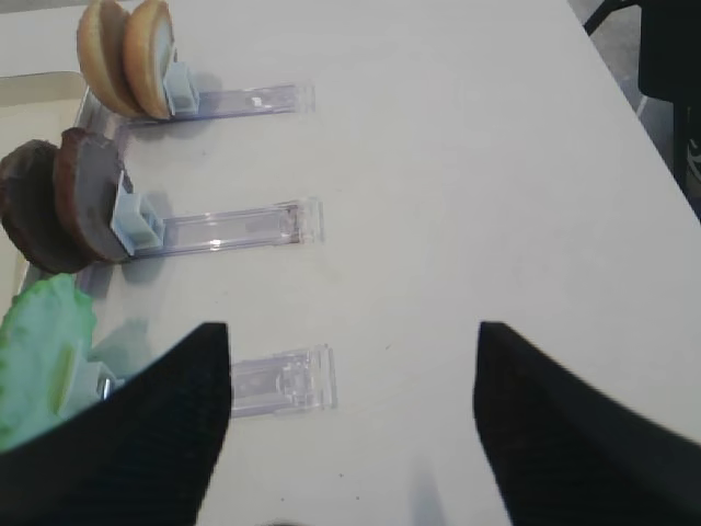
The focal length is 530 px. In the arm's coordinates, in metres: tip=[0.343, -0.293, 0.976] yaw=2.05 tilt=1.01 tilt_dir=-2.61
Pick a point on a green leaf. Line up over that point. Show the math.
Green leaf: at (44, 351)
Where the gripper would land: (377, 518)
Offset right in the picture ≈ -0.164 m
Offset up in the picture ≈ 0.065 m
Picture right, in the arm's axes = (cos(yaw), sin(yaw)) = (cos(2.05), sin(2.05)) = (-0.461, 0.887)
Picture up, in the arm's axes = (-sin(yaw), cos(yaw)) = (-0.887, -0.461)
Move = offset right * picture right + offset up * picture up = -0.164 * (-0.461, 0.887) + 0.065 * (-0.887, -0.461) = (0.018, -0.175) m
Target = tip + move = (0.343, -0.293) + (0.018, -0.175) = (0.361, -0.468) m
Distance to move = sqrt(0.018^2 + (-0.175)^2) = 0.176 m
Lined up already (within 0.02 m)? 0.176 >= 0.02, so no
